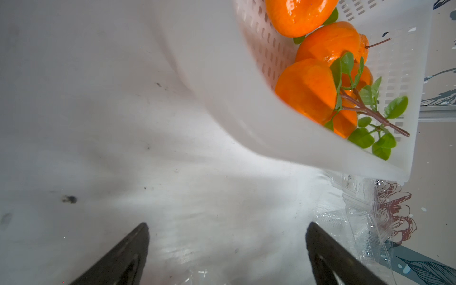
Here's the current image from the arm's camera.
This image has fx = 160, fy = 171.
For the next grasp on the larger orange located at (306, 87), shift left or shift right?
Right
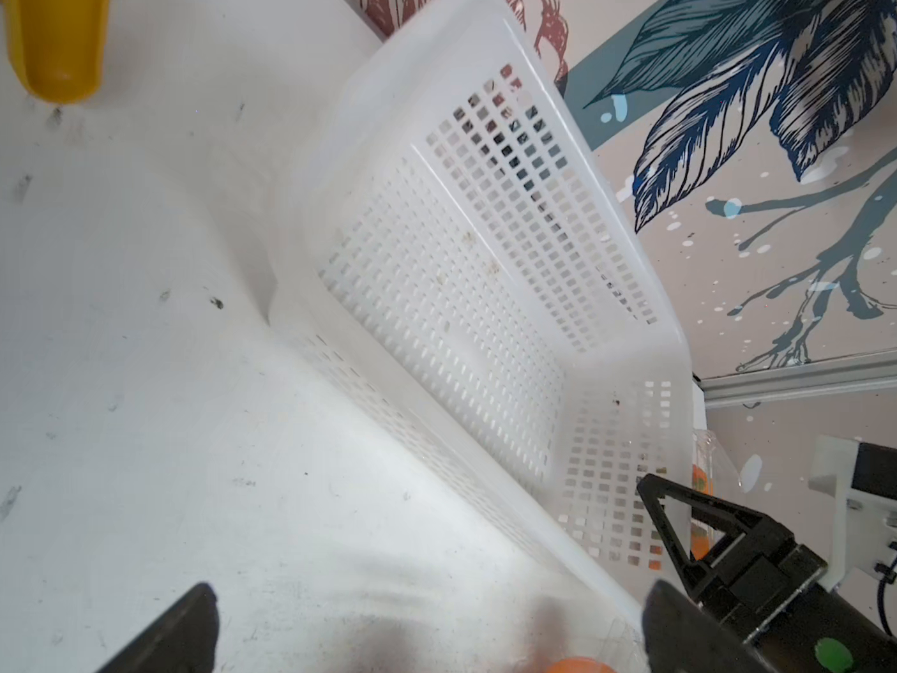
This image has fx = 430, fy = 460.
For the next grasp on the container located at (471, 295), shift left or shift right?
Right
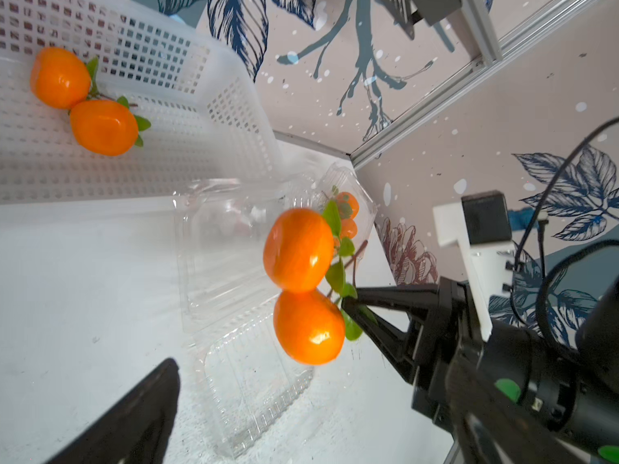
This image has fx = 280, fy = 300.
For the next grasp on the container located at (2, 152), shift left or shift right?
Left
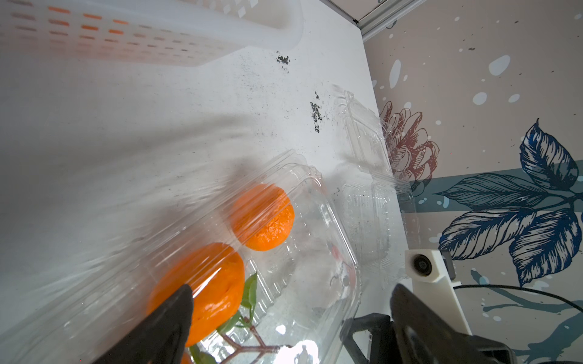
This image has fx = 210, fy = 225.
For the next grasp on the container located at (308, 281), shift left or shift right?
Right
